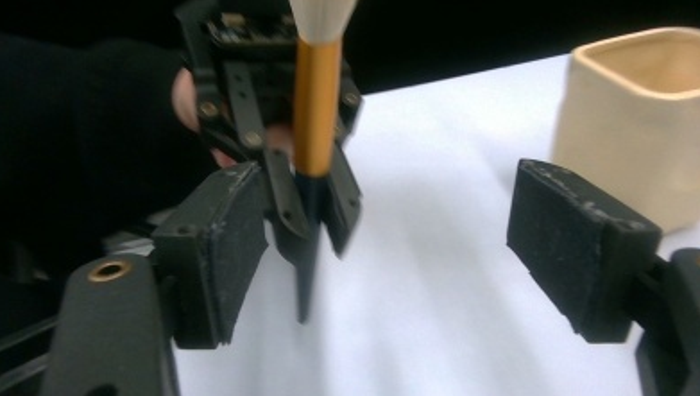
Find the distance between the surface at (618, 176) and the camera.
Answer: 22.0 centimeters or so.
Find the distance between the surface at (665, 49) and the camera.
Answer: 24.5 centimeters or so.
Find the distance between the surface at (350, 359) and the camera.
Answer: 22.8 centimeters or so.
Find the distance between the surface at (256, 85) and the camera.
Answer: 18.6 centimeters or so.
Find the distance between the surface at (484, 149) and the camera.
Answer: 36.4 centimeters or so.
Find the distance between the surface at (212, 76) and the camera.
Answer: 16.5 centimeters or so.
